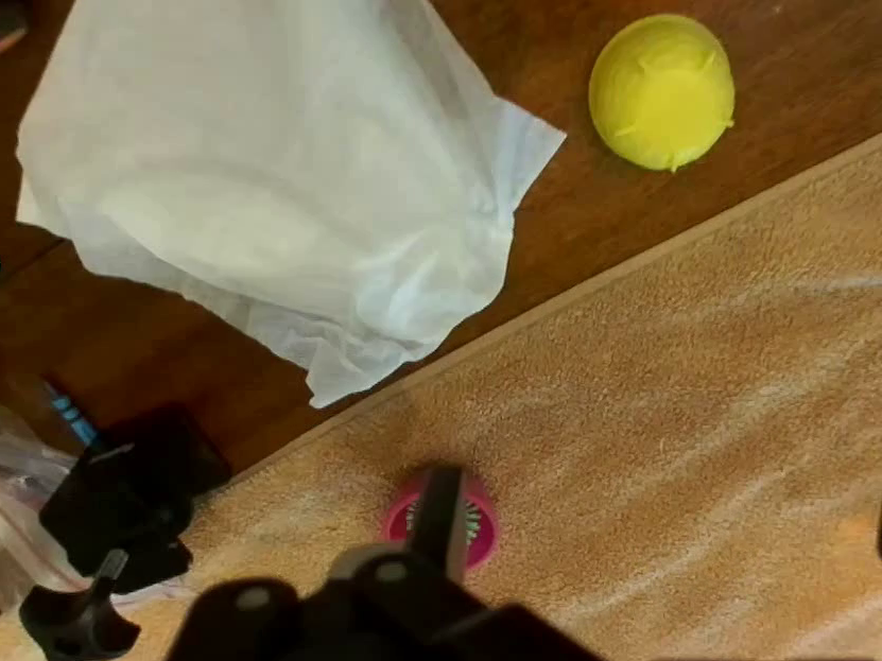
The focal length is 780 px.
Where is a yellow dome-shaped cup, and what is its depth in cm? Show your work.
Pixel: (659, 93)
Opposite edges: (611, 40), (713, 143)
Size in the image = sqrt((713 - 611)**2 + (143 - 40)**2) = 145 px
Actual size ~ 5.7 cm
Depth = focal length * actual size / size in the image = 780 * 5.7 / 145 = 30.7 cm
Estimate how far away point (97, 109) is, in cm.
30.9
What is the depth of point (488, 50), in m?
0.315
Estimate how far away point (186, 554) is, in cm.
35.7
